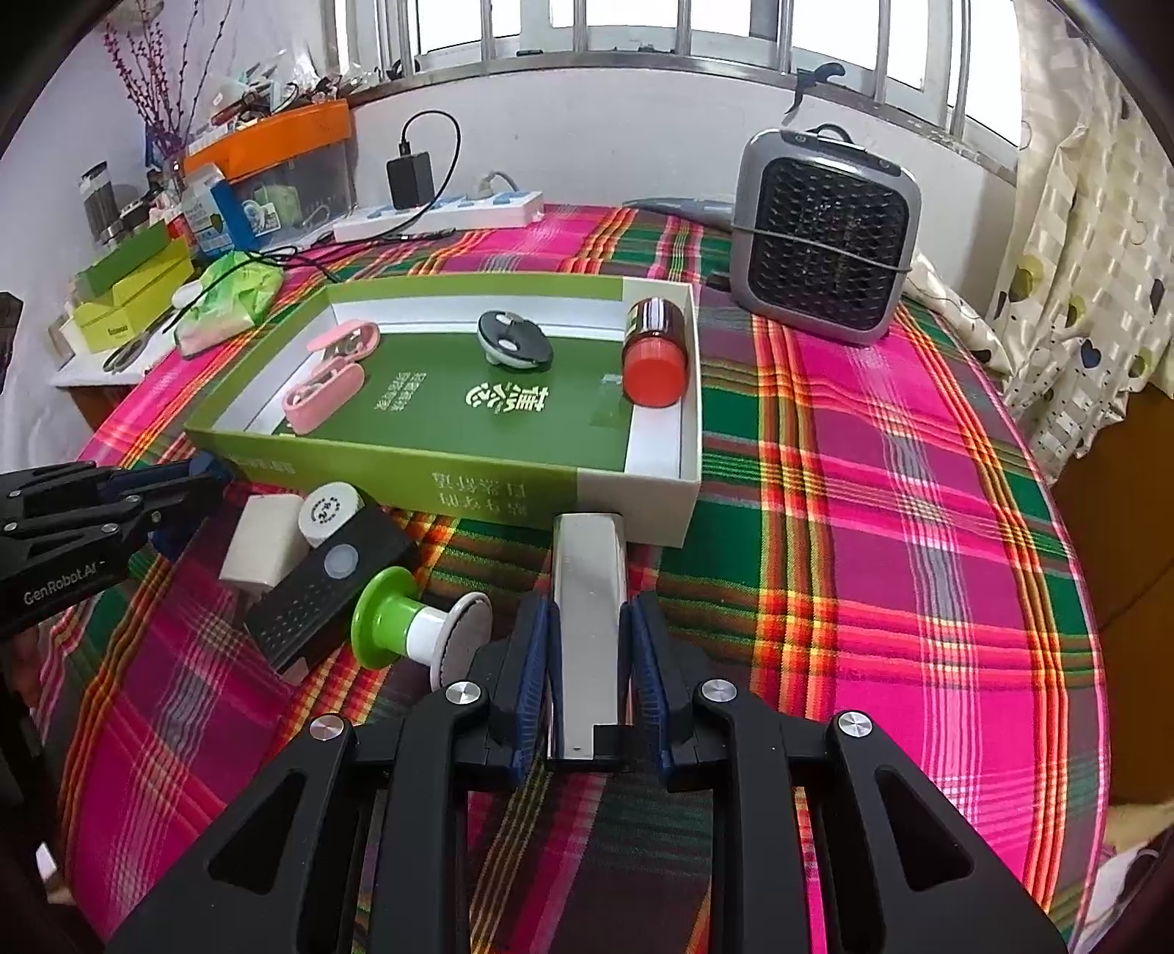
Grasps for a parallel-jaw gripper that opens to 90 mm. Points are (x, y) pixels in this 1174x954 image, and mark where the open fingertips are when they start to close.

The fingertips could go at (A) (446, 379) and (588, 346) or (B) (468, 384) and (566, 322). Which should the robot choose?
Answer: A

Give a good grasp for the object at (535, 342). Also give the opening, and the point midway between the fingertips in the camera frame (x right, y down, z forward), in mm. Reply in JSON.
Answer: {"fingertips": [[462, 363], [570, 348]], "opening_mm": 57, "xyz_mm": [-35, -72, 226]}

